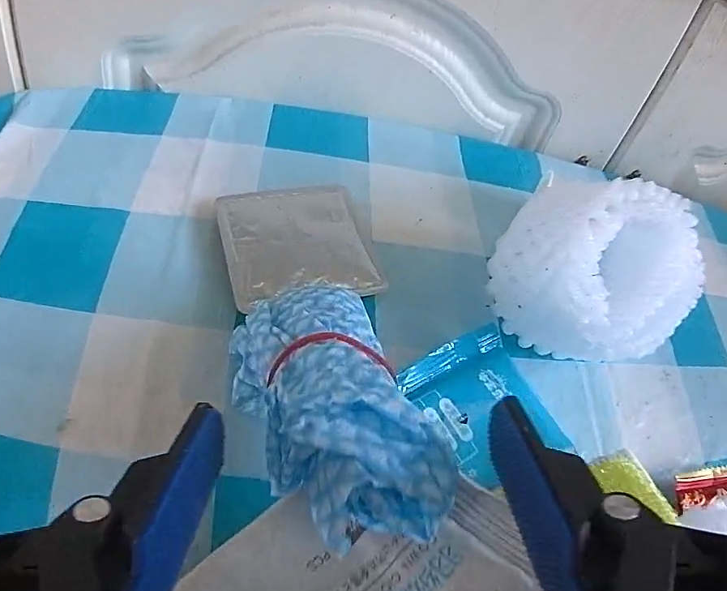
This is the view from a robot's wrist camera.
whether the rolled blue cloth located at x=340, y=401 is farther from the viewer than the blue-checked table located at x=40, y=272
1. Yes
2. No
2
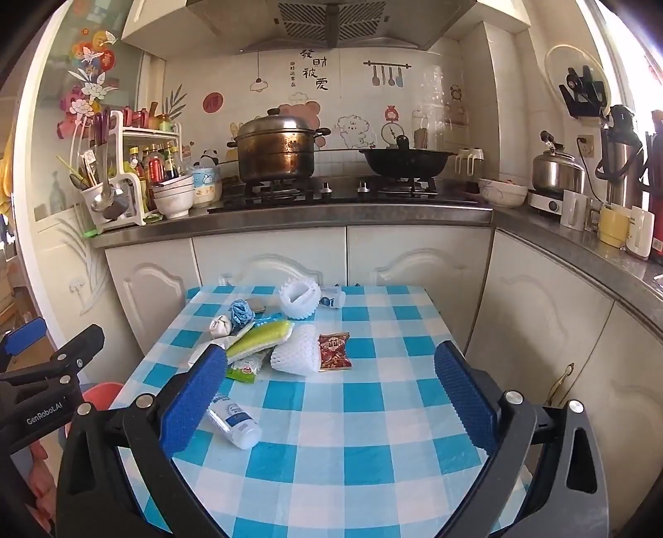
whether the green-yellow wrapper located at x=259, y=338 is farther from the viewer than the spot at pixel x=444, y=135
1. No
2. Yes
1
